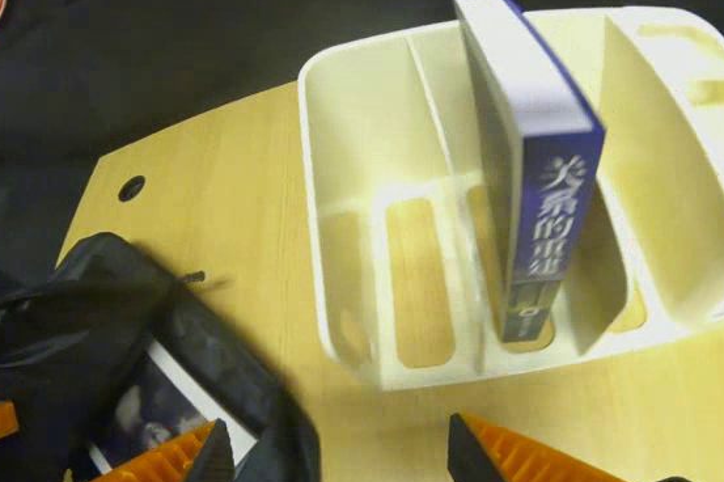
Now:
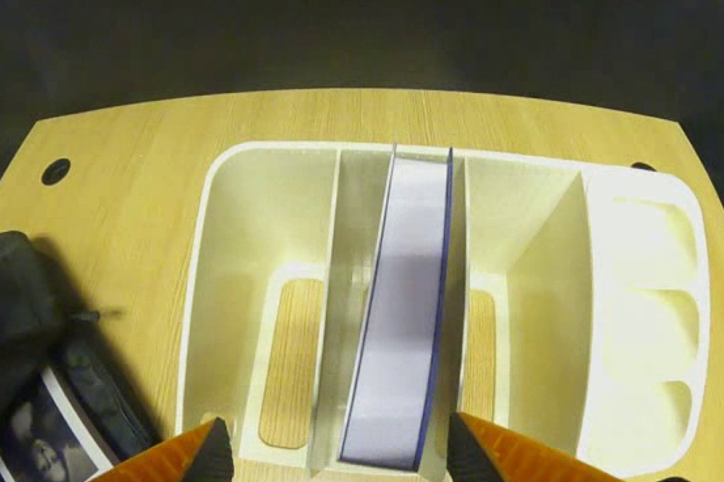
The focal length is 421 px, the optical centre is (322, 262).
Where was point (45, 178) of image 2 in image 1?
[121, 196]
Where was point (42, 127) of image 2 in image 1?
[107, 160]
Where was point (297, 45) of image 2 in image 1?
[333, 21]
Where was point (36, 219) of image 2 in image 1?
[120, 230]
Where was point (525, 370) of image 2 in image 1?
[645, 223]
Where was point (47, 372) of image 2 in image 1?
[153, 345]
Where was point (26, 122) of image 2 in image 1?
[90, 160]
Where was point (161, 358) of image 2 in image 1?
[277, 313]
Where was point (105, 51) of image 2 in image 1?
[157, 64]
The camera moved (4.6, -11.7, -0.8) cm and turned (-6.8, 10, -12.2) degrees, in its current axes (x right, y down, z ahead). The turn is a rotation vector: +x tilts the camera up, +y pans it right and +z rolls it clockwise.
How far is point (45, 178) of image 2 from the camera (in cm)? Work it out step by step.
Same point in image 1: (121, 196)
Lens distortion: too large to triangulate
Depth by eye ~ 53.3 cm
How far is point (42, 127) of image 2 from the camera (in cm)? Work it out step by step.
Same point in image 1: (107, 160)
Lens distortion: too large to triangulate
Depth by eye ~ 60.1 cm
